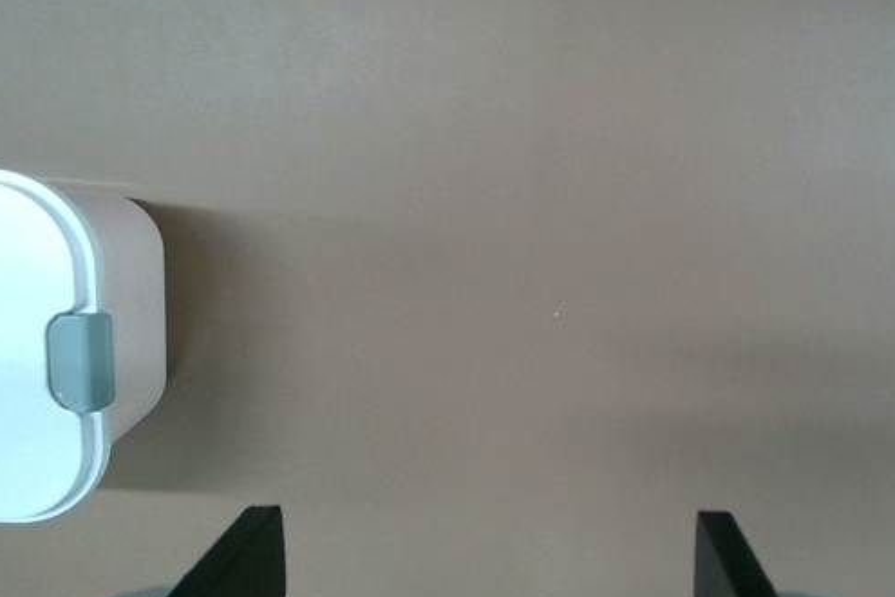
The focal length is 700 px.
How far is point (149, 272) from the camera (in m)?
0.546
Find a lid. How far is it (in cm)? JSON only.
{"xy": [35, 330], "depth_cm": 43.7}
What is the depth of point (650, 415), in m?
0.614
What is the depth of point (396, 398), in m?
0.609
